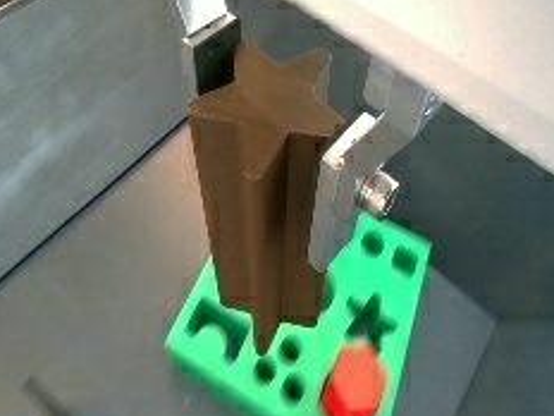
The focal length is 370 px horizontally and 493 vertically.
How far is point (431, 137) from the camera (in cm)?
42.4
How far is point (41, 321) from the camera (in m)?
0.460
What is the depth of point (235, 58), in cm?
14.4
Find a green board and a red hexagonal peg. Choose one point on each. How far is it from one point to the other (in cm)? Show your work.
Green board: pixel (373, 288), depth: about 42.4 cm
Red hexagonal peg: pixel (352, 395), depth: about 31.8 cm
Gap across the image: about 8.2 cm
Depth gap = 42.4 - 31.8 = 10.6 cm
Straight-line distance = sqrt(gap across the image^2 + depth gap^2) = sqrt(8.2^2 + 10.6^2) = 13.4 cm
